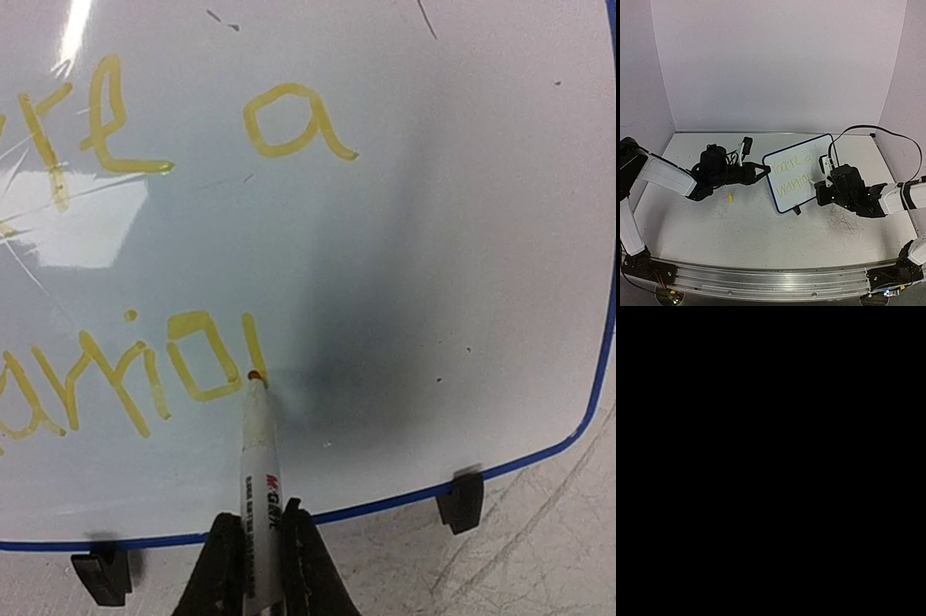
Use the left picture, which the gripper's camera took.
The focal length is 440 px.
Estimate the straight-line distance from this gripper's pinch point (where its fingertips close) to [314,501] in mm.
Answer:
77

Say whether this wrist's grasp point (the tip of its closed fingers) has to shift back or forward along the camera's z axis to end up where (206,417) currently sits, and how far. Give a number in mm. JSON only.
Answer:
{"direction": "forward", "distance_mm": 47}

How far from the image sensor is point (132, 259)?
115 millimetres

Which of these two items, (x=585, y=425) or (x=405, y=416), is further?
(x=585, y=425)

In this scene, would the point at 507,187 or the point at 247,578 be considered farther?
the point at 507,187

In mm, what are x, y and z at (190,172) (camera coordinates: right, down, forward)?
(-30, -36, 109)

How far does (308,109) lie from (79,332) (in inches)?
3.62

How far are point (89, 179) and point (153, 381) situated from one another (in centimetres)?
6.5

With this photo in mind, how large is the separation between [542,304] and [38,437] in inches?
7.30

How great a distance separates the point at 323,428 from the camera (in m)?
0.149

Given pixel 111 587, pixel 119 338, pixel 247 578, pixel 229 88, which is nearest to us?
pixel 247 578

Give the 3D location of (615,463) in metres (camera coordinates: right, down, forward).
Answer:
(0.176, 0.086, 0.199)

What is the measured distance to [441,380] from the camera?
0.150 metres

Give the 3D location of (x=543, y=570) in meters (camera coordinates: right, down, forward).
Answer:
(0.120, 0.128, 0.172)

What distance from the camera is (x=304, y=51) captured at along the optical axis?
0.333 ft

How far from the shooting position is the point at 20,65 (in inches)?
3.46

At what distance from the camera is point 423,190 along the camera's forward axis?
12.3cm

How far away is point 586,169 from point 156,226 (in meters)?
0.141

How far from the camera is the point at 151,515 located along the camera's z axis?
0.155m

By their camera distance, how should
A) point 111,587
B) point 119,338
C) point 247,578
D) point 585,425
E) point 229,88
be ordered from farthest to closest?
point 585,425, point 111,587, point 119,338, point 229,88, point 247,578

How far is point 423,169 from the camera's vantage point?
120mm

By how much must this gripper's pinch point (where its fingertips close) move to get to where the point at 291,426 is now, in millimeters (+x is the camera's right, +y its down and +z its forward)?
(3, -12, 53)

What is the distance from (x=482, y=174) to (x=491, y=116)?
0.019 meters

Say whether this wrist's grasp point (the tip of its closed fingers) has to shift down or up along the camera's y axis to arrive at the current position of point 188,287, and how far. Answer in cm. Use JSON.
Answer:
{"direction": "up", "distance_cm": 5.8}

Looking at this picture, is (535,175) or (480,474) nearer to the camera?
(535,175)

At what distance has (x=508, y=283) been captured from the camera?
139 mm

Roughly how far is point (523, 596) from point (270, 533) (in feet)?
0.552
